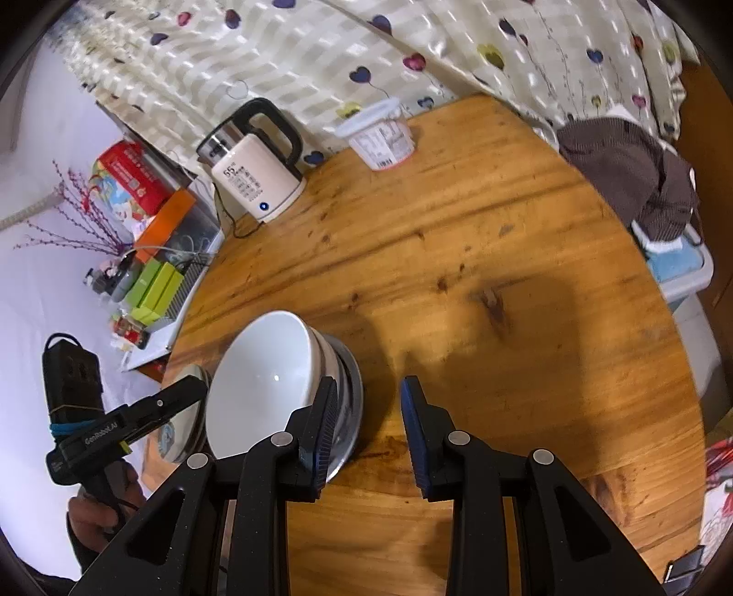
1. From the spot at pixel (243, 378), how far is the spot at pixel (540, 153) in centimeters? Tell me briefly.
38.0 cm
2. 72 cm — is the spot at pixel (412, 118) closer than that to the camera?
yes
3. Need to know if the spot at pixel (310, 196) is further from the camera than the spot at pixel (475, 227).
yes
